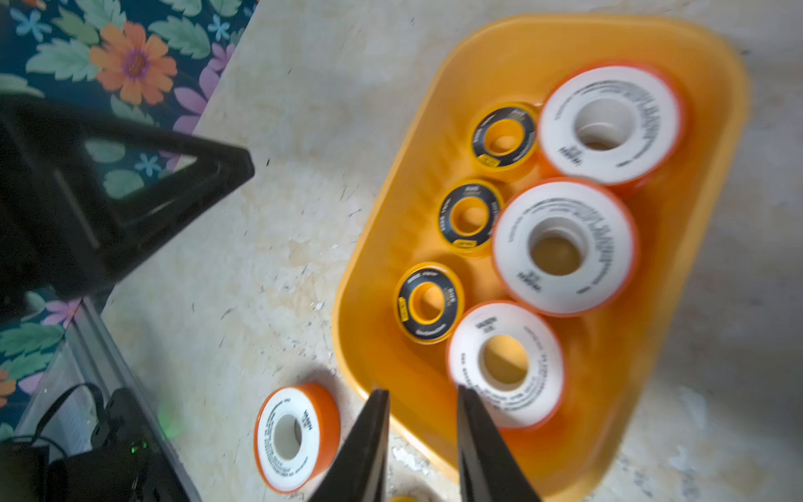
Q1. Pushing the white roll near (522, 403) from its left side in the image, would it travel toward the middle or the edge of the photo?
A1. the edge

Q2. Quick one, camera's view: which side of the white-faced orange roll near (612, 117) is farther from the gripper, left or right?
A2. right

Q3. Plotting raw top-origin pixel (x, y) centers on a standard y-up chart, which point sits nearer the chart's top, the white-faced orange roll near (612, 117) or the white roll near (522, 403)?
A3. the white roll

